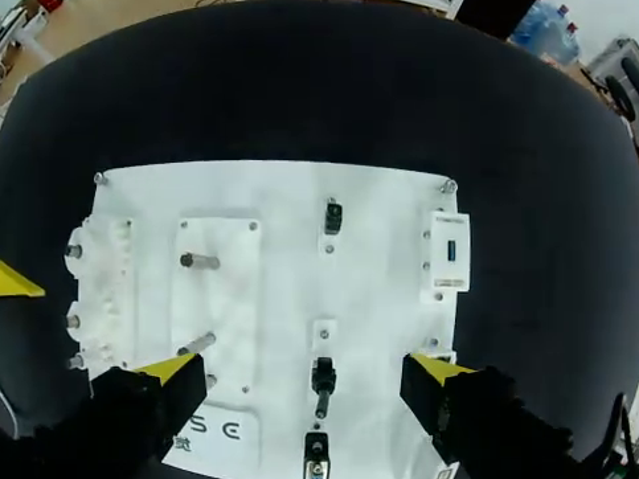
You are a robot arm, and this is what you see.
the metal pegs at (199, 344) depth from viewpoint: 14 centimeters.
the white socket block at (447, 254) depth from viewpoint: 16 centimeters.
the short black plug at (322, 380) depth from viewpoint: 13 centimeters.
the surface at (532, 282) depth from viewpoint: 19 centimeters.
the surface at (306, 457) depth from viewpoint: 13 centimeters.
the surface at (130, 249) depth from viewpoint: 17 centimeters.
